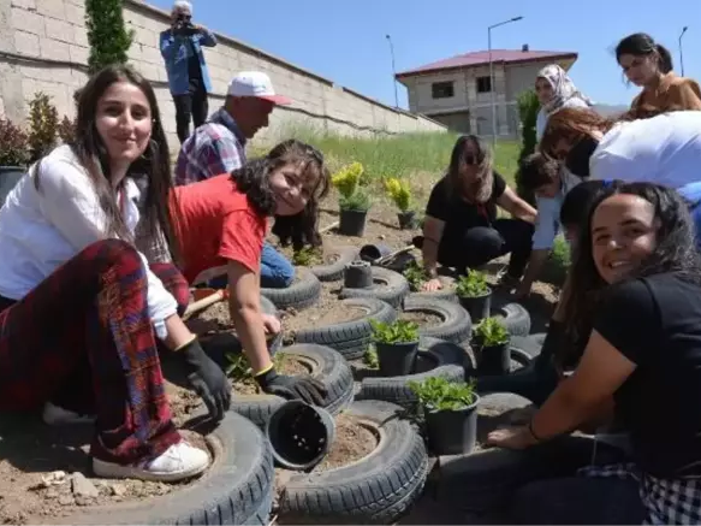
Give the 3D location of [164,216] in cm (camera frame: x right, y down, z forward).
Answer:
(-68, -17, 264)

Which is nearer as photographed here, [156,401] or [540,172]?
[156,401]

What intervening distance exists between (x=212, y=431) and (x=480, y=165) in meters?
3.36

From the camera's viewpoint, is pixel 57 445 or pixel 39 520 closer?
pixel 39 520

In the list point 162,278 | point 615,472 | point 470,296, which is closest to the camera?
point 615,472

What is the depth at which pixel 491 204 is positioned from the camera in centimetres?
554

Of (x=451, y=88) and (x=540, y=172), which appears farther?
(x=451, y=88)

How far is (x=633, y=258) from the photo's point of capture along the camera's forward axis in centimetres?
207

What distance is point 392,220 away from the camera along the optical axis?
8.32 metres

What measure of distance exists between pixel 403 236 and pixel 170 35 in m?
3.32

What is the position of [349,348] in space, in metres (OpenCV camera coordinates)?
(-0.01, 0.46, 3.89)

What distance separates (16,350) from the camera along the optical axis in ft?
6.94

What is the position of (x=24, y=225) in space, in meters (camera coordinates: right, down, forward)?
(-1.01, -0.12, 2.24)

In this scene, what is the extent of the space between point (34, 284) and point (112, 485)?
0.67 metres

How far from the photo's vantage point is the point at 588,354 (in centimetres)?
204

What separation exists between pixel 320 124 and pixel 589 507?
51.5 feet

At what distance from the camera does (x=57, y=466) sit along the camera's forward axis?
7.24 ft

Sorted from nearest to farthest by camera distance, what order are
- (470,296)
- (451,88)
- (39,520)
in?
1. (39,520)
2. (470,296)
3. (451,88)

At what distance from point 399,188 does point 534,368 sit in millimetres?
4310

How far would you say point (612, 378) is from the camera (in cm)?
200

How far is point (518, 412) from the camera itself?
3.05m

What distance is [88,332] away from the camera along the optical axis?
2071 mm

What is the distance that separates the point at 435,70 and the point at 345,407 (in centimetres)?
4179
